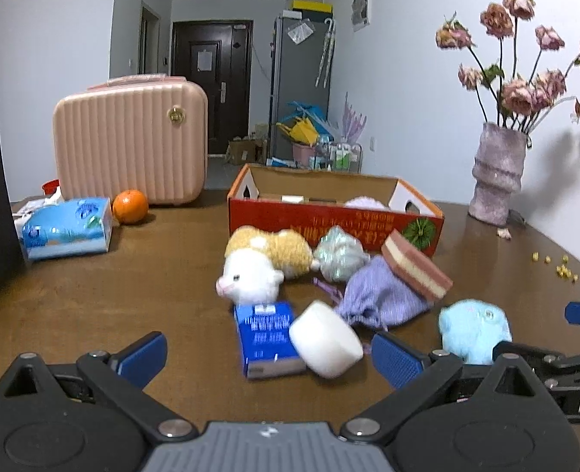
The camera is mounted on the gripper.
In this photo, of the pink suitcase at [130, 143] and the blue tissue pack at [267, 337], the one closer to the camera is the blue tissue pack.
In the real scene, the blue tissue pack at [267, 337] and the blue tissue packet at [65, 227] are separated by 0.331 m, point to point.
Ranking the blue tissue packet at [65, 227] and the white round sponge at [325, 345] by depth, the farther comes out as the blue tissue packet.
The segment joining the white round sponge at [325, 345] and the pink suitcase at [130, 143] has a length of 0.492 m.
Point [413, 147] is at a depth of 1.483 m.
Point [116, 274] sits 0.365 m from the camera.
The distance from point [208, 273] to point [357, 230] is 0.219 m.
Seen from the camera, point [357, 230] lies further off than point [331, 234] by about 0.082 m.
